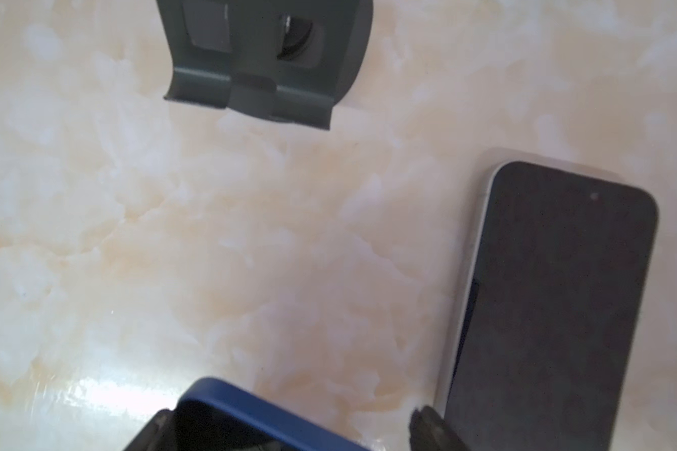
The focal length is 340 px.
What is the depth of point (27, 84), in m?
0.15
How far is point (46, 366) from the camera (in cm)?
14.7
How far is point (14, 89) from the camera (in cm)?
14.9
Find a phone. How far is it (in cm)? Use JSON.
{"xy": [529, 390], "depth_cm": 13.9}
